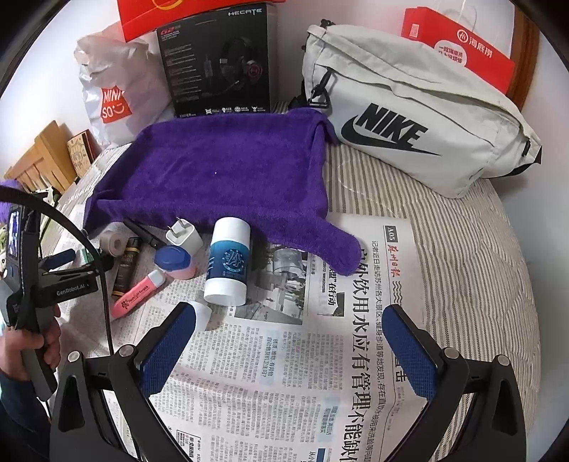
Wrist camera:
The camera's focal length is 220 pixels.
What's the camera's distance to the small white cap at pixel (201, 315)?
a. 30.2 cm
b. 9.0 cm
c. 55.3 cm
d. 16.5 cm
d
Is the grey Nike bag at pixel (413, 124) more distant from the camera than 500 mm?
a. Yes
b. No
b
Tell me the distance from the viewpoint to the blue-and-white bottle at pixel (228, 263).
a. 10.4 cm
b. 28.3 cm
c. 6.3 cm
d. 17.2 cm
d
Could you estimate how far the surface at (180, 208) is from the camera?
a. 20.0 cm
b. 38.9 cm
a
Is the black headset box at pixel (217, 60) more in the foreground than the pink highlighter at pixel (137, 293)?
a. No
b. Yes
a
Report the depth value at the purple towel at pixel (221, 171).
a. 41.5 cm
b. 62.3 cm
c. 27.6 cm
c
